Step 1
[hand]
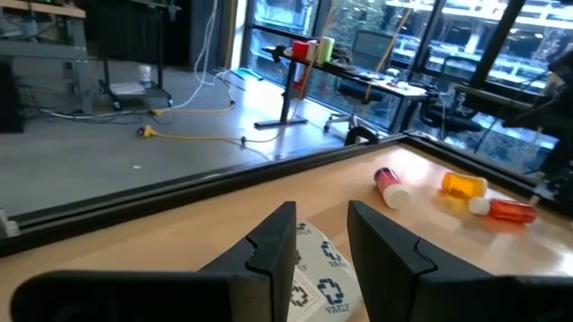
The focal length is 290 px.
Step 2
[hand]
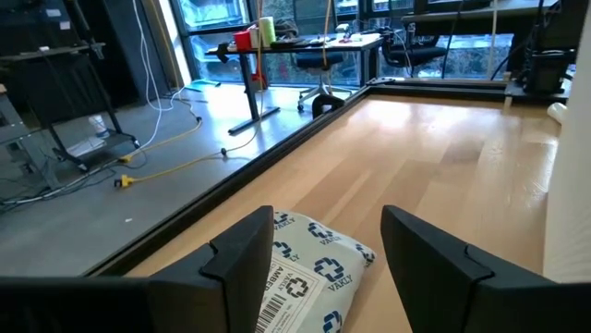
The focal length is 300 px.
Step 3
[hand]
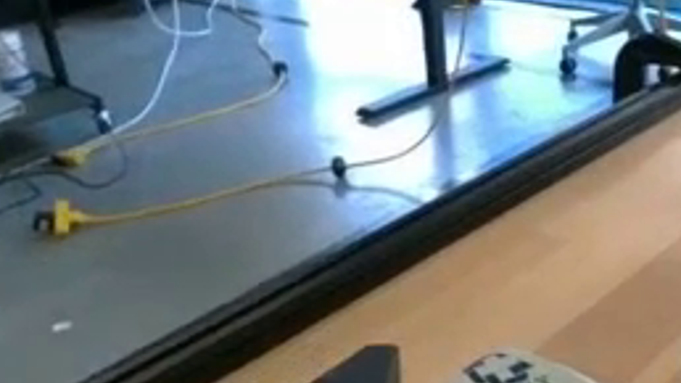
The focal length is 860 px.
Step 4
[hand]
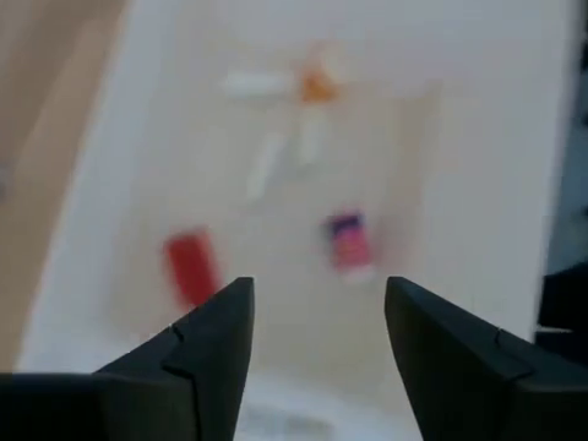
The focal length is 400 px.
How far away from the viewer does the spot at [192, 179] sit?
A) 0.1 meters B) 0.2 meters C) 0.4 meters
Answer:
C)
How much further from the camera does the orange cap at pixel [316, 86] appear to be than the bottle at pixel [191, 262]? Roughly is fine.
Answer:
0.1 meters
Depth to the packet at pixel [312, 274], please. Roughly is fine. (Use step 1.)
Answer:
0.3 meters
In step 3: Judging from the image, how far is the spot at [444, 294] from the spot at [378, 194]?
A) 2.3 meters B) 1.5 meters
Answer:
A)
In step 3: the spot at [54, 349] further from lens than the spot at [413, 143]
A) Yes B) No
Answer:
B)
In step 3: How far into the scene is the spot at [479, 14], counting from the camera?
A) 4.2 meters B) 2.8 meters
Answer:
A)
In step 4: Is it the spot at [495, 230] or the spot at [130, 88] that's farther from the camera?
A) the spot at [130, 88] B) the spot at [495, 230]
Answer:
B)
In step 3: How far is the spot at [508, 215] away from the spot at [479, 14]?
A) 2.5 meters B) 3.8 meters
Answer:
B)
